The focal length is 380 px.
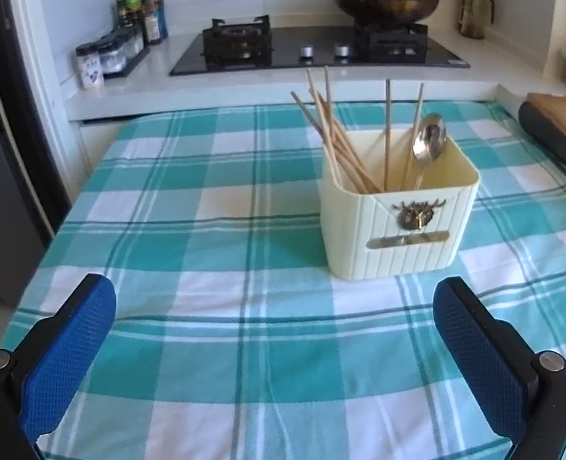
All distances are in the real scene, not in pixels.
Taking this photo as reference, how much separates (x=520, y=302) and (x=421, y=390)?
6.71 inches

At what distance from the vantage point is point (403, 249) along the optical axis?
0.401 m

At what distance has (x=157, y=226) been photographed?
0.511 metres

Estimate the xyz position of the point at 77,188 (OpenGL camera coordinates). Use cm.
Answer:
(-50.8, 8.9, -84.1)

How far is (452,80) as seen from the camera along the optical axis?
745 millimetres

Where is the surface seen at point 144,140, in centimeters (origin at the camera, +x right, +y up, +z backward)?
(-27.3, 17.1, -69.8)

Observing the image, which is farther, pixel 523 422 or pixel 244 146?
pixel 244 146

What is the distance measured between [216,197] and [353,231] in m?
0.250

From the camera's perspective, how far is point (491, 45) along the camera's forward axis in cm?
99.5

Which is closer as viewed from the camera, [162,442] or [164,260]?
[162,442]

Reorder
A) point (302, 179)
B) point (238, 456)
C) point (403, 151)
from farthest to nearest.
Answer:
point (302, 179), point (403, 151), point (238, 456)

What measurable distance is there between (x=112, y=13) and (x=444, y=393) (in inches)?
48.03

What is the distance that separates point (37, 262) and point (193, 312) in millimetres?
900

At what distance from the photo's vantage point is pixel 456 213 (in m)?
0.371

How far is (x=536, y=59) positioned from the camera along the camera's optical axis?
817 millimetres

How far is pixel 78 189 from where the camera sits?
0.845 metres

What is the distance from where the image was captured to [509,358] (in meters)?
0.074

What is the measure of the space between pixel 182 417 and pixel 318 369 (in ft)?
0.445

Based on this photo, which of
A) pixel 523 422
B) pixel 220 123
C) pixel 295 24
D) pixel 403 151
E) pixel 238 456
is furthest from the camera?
pixel 295 24

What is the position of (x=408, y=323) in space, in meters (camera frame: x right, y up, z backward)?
(0.132, -0.102, -0.381)

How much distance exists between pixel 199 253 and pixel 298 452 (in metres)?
0.272

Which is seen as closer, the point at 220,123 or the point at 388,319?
the point at 388,319

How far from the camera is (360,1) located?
31.50 inches
